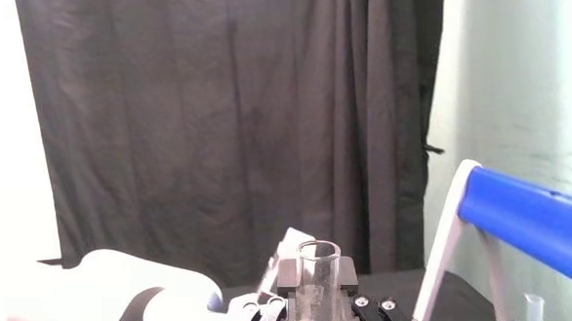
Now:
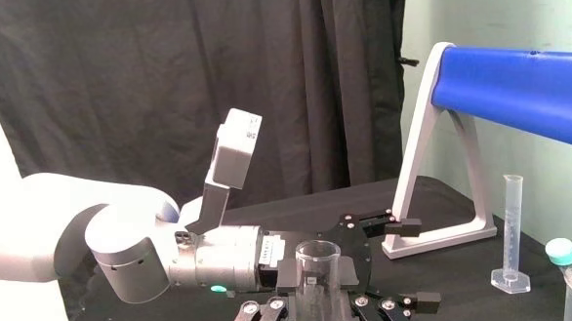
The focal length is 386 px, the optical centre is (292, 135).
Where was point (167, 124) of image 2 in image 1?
[198, 186]
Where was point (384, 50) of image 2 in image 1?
[412, 143]
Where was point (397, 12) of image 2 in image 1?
[426, 103]
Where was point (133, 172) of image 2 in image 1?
[159, 228]
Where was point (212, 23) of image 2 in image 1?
[251, 98]
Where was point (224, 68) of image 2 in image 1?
[257, 139]
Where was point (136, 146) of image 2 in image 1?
[165, 204]
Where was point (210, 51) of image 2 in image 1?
[247, 122]
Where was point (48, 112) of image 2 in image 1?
[90, 164]
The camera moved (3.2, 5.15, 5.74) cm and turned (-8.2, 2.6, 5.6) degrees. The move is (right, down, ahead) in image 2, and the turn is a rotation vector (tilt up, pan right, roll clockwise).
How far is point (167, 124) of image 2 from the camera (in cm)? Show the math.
In image 1: (198, 186)
Lens distortion: small
Without the rotation = (198, 186) rotated by (8.2, -2.6, -5.6) degrees = (183, 141)
Parallax in y = 141 - 124 = 17 px
Pixels from centre = 141 - 135 = 6 px
Depth = (focal length · move down - pixels from centre · move ahead) / parallax = (386 · 5.15 - 6 · 5.74) / 17 = (1987.9 - 34.44) / 17 = 1953.46 / 17 = 114.9 cm
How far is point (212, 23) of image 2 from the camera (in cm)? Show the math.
In image 1: (251, 98)
Lens distortion: small
Without the rotation = (251, 98) rotated by (8.2, -2.6, -5.6) degrees = (226, 46)
Parallax in y = 46 - 23 = 23 px
Pixels from centre = 46 - 135 = -89 px
Depth = (focal length · move down - pixels from centre · move ahead) / parallax = (386 · 5.15 - (-89) · 5.74) / 23 = (1987.9 - (-510.86)) / 23 = 2498.76 / 23 = 108.6 cm
